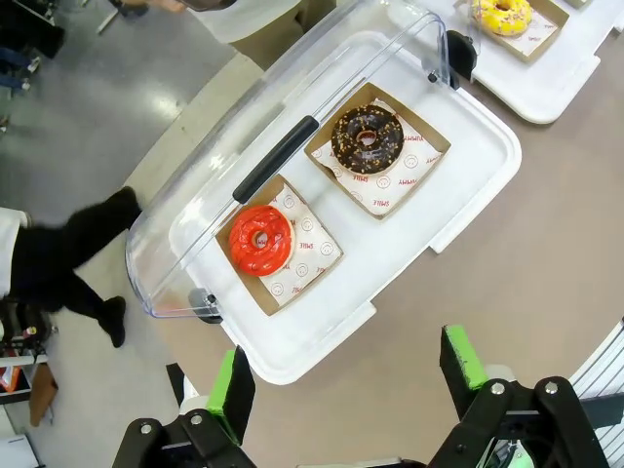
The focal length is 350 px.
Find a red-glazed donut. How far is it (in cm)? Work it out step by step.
Location: (256, 260)
Endpoints: (261, 206), (261, 275)
Span in pixels = 275 − 206 = 69 px
Physical span ≈ 9.1 cm
Distance = focal length × physical span ÷ span in pixels = 350 × 9.1 ÷ 69 = 46.2 cm
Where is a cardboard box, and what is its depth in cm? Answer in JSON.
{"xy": [256, 288], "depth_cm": 46.7}
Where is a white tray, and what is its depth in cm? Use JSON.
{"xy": [287, 343], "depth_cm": 45.4}
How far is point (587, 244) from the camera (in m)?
0.354
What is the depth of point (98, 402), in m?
1.749
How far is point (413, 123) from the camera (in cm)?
42.2
